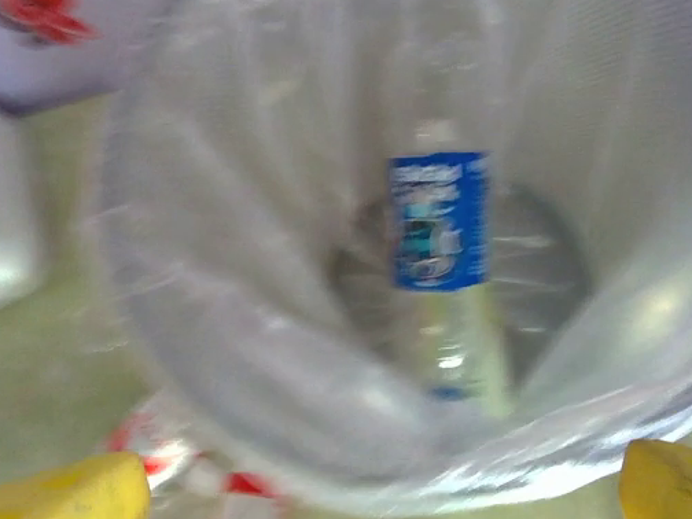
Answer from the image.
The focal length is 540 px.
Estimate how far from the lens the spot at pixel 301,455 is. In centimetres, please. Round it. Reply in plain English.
Looking through the camera, the spot at pixel 301,455 is about 16 centimetres away.
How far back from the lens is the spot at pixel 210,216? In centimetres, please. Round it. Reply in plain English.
Looking through the camera, the spot at pixel 210,216 is about 25 centimetres away.
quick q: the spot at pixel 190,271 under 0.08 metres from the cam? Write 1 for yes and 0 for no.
0
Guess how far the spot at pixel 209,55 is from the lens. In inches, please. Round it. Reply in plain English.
The camera sees the spot at pixel 209,55 at a depth of 9 inches.
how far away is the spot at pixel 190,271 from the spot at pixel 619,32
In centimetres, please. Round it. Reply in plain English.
The spot at pixel 619,32 and the spot at pixel 190,271 sit about 23 centimetres from each other.
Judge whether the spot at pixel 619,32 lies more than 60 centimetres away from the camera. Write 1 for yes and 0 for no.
0
